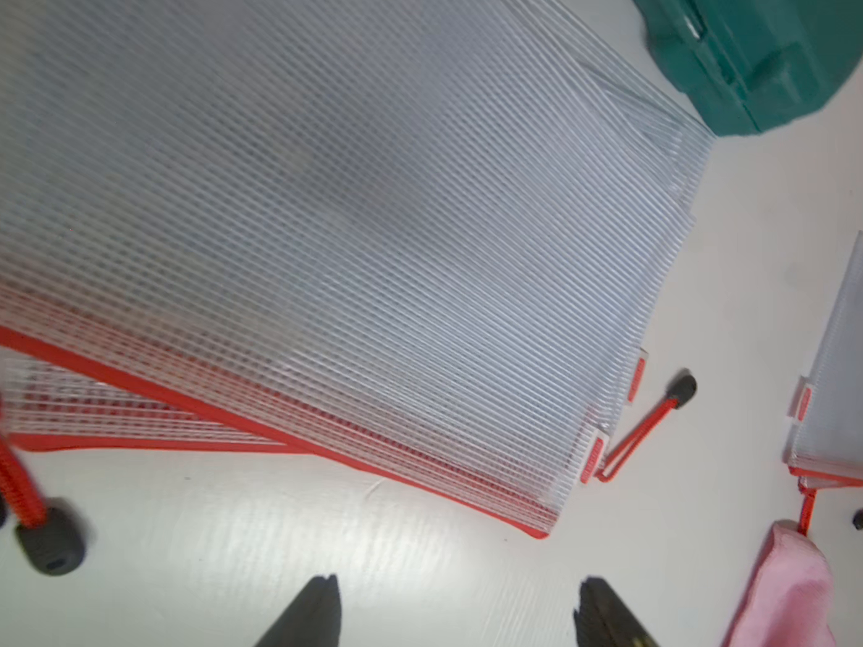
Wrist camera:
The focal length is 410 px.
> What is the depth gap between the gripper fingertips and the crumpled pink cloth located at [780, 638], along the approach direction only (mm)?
Approx. 159 mm.
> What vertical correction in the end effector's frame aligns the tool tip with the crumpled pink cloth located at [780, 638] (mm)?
277 mm down.
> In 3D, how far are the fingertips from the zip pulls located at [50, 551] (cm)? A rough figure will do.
approx 14 cm
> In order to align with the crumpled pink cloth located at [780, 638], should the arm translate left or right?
right
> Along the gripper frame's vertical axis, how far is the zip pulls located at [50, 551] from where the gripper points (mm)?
24 mm down.
